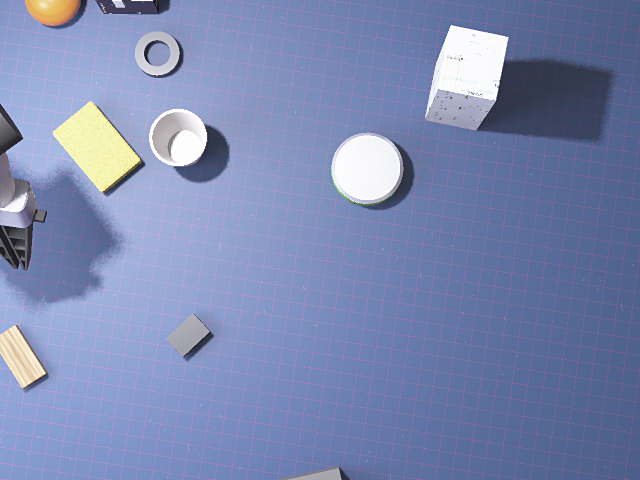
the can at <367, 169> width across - 0.08 m
